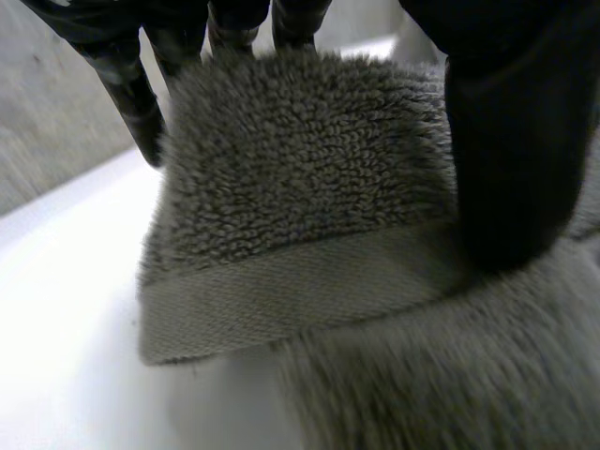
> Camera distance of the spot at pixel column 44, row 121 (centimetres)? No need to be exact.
About 49cm from the camera.
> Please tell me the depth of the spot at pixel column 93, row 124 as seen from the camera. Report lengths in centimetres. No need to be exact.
It's about 53cm away.
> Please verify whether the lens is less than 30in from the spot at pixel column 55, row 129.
Yes.
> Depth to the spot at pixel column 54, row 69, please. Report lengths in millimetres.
487mm, roughly.
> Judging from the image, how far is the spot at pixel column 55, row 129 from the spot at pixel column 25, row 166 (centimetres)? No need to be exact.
About 6cm, straight-line.
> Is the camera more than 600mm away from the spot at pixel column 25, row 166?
No.
